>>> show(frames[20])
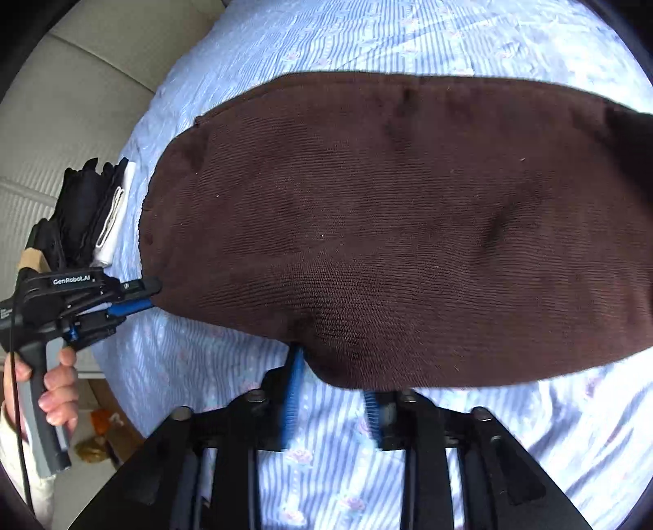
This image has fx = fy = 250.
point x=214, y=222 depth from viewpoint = 0.168 metres.
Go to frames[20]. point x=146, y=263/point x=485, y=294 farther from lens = Point x=146, y=263.
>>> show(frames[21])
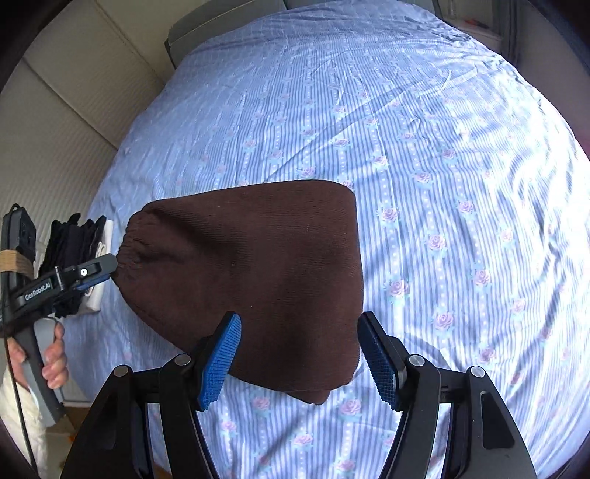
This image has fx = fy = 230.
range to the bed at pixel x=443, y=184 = 0.236 metres.
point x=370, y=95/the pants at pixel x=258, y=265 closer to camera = The pants at pixel x=258, y=265.
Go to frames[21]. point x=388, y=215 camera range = 0.250 metres.
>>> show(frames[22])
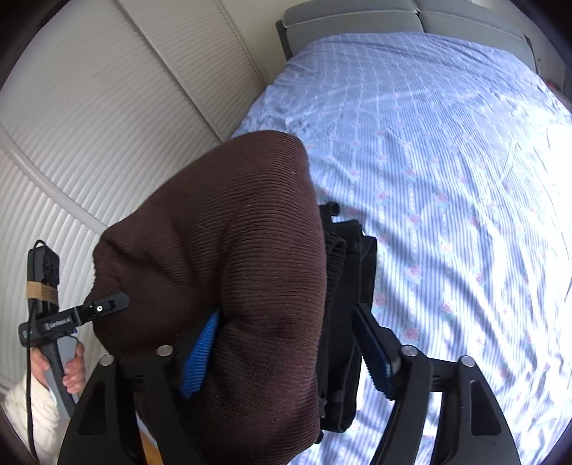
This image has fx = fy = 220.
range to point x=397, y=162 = 0.378 metres.
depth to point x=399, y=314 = 0.270 metres.
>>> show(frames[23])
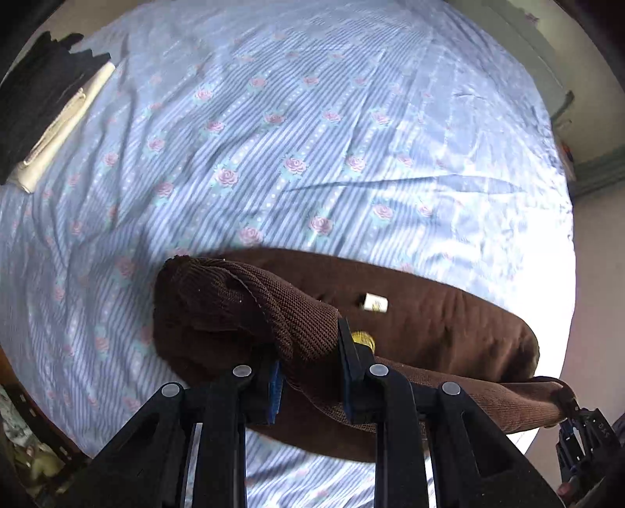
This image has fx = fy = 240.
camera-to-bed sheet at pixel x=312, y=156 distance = 0.246 metres.
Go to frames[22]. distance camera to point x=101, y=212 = 0.733 metres.
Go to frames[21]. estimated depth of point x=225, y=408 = 0.230 metres.
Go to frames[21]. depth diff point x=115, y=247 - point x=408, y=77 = 0.093 metres.
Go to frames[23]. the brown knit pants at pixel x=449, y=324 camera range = 0.227 metres.
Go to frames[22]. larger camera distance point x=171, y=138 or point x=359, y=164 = Point x=171, y=138.
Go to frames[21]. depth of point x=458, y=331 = 0.186 metres.
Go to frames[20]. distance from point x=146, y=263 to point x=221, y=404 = 0.154 metres.
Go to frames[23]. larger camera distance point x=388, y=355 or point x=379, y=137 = Point x=379, y=137.
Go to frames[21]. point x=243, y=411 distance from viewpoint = 0.223 metres.
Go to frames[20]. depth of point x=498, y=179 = 0.111 metres.
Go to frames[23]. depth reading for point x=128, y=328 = 0.192 metres.
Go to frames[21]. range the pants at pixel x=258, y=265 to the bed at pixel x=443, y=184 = 0.238 metres.
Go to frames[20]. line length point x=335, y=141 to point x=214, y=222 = 0.103 metres.
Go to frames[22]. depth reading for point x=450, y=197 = 0.305 metres.
